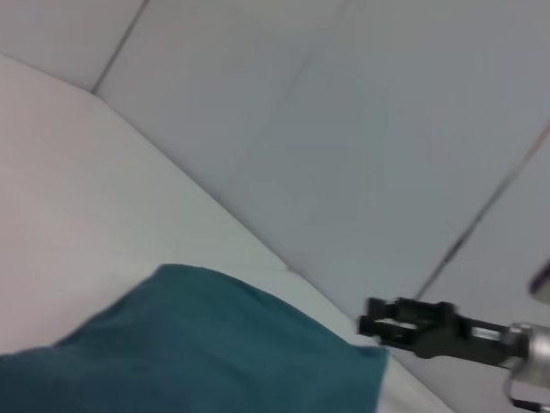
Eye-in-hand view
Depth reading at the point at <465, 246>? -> 808 millimeters
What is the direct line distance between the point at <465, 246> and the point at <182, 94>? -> 607 millimeters
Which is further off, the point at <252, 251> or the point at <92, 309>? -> the point at <252, 251>
